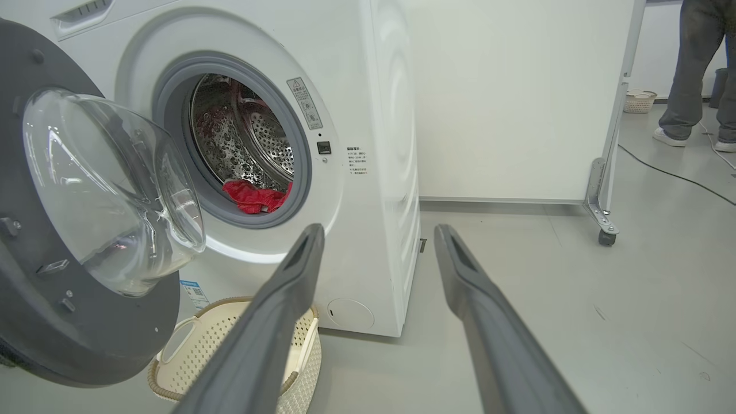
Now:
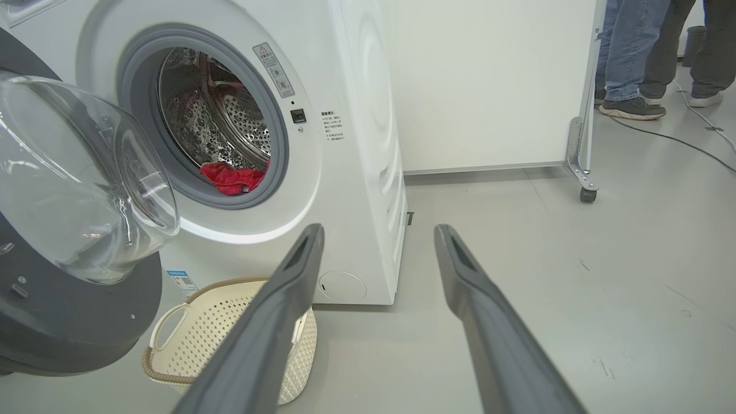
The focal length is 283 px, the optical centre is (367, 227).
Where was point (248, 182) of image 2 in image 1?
[267, 203]
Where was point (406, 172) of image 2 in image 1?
[421, 198]
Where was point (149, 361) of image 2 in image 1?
[155, 374]
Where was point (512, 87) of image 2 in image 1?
[534, 124]
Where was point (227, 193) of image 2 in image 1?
[247, 212]
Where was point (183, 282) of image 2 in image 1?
[194, 292]
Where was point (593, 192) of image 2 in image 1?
[612, 236]
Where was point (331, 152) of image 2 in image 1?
[352, 184]
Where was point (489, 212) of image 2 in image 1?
[504, 246]
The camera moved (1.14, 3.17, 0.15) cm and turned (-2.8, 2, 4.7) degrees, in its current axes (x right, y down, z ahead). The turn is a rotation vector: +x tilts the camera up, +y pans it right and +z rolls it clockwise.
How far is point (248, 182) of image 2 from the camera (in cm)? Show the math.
Match in image 1: (267, 203)
Lens distortion: small
With the camera's turn undone = (267, 203) rotated by (2.8, -2, -4.7) degrees = (253, 197)
Disparity in y = 197 - 182 = 15 px
Pixels from centre = 197 - 227 = -30 px
Depth = (focal length * move down - pixels from centre * move ahead) / disparity = (283 * 3.17 - (-30) * 0.15) / 15 = (897.11 - (-4.5)) / 15 = 901.61 / 15 = 60.1 cm
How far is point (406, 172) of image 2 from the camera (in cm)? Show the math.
Match in image 1: (421, 198)
Lens distortion: small
With the camera's turn undone = (421, 198) rotated by (2.8, -2, -4.7) degrees = (408, 180)
Disparity in y = 180 - 172 = 8 px, too small to triangulate
Depth by eye ≈ 108.6 cm
